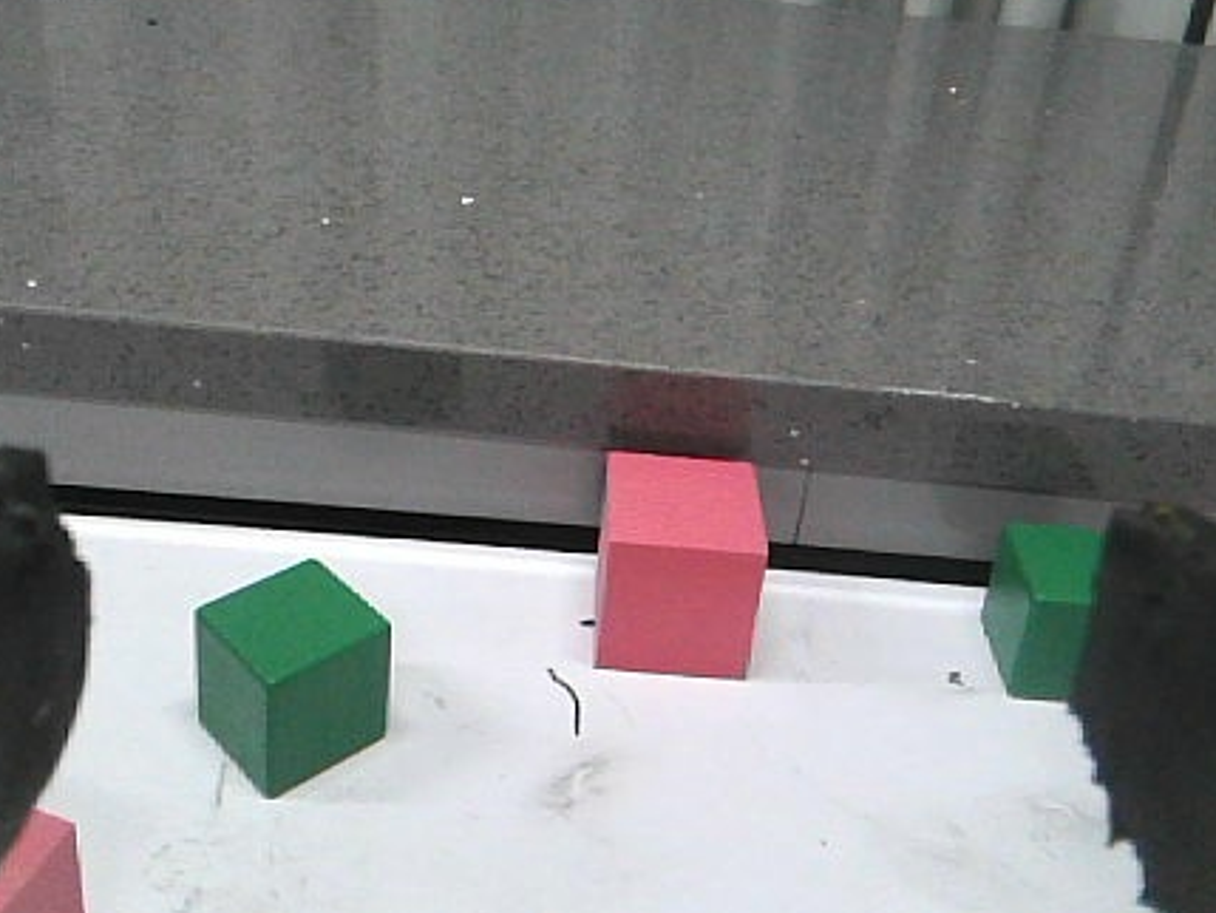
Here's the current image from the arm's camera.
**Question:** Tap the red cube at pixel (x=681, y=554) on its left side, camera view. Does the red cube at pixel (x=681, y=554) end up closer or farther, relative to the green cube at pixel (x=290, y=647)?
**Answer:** farther

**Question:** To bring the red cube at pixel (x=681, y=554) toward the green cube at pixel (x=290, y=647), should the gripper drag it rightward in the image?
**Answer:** no

